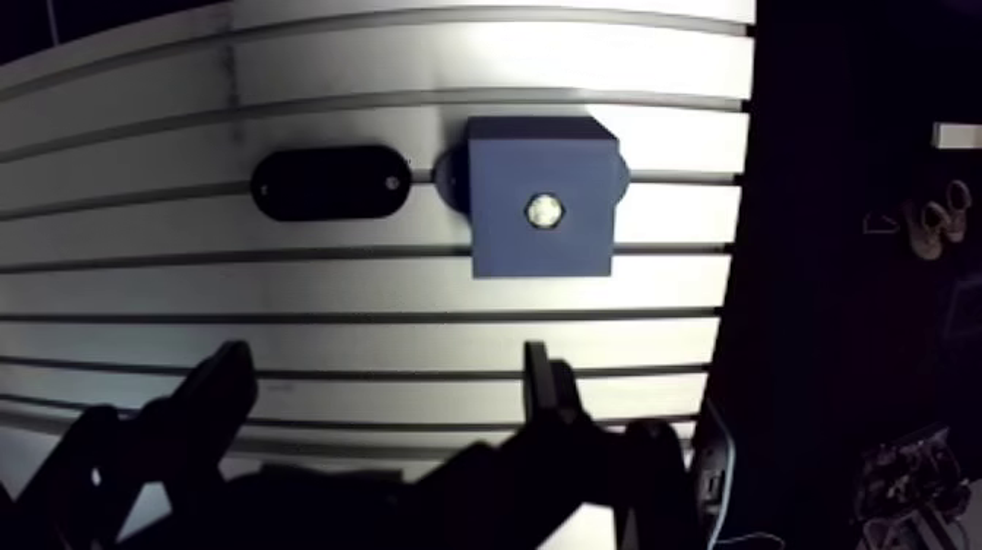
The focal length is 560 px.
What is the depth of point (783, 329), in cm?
152.9
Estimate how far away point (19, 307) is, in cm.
38.4
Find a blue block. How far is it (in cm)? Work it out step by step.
Position in the image: (537, 155)
Opposite edges: (470, 197), (622, 195)
Span in the image = √((622 − 470)² + (197 − 195)²) = 152 px
True span ≈ 7.6 cm
Distance = focal length × true span / span in the image = 560 × 7.6 / 152 = 28.0 cm
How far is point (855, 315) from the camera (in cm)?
151.3
